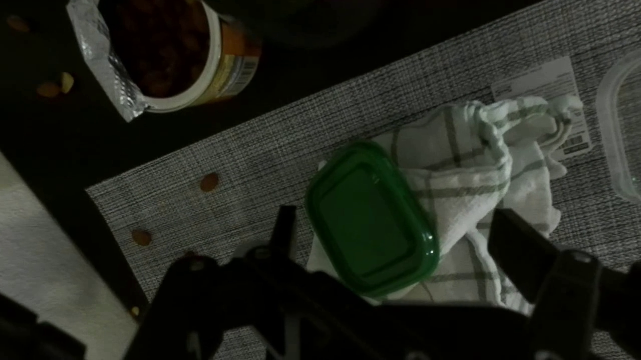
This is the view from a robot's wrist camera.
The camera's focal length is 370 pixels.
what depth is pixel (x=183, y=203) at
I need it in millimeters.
Roughly 299 millimeters.
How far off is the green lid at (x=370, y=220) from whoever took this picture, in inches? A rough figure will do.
Somewhere near 9 inches.
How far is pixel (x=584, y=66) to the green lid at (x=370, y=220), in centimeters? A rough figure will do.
Just about 15 centimeters.
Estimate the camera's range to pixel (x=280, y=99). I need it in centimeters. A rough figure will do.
It's about 26 centimeters away.
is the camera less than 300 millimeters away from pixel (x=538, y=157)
yes
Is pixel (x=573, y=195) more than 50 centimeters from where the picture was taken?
no
